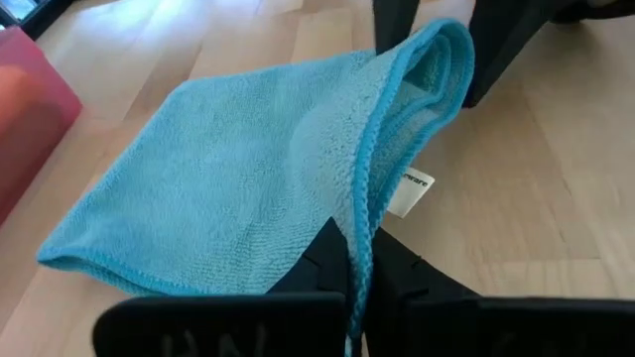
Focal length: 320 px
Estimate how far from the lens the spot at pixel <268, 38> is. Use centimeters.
Around 28.2 centimeters.
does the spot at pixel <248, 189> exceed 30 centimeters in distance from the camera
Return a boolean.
false
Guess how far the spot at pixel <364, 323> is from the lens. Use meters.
It's roughly 0.081 meters from the lens.
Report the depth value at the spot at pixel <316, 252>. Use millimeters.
Around 79 millimeters.
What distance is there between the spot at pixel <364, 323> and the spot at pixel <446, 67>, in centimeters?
The distance is about 12.6 centimeters.
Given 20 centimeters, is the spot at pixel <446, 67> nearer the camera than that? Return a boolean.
true
